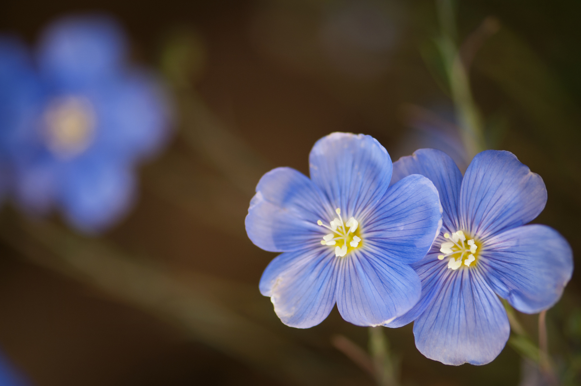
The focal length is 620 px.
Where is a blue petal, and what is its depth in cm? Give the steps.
Position in the image: (462, 321)
Edge pixels: (445, 362), (481, 275)
Apparent size = sqrt((481 - 445)^2 + (362 - 275)^2) = 94 px
Actual size ≈ 1.5 cm
Distance from the camera = focal length * actual size / apparent size = 620 * 1.5 / 94 = 9.9 cm
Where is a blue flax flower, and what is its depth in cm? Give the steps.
Position in the image: (482, 255)
Edge pixels: (469, 362), (495, 150)
Apparent size = sqrt((495 - 469)^2 + (362 - 150)^2) = 214 px
Actual size ≈ 3.3 cm
Distance from the camera = focal length * actual size / apparent size = 620 * 3.3 / 214 = 9.6 cm
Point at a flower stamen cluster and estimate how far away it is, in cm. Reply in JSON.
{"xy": [341, 233], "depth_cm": 11.1}
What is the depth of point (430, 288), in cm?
10.1
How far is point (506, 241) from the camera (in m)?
0.098
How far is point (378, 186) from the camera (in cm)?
10.3
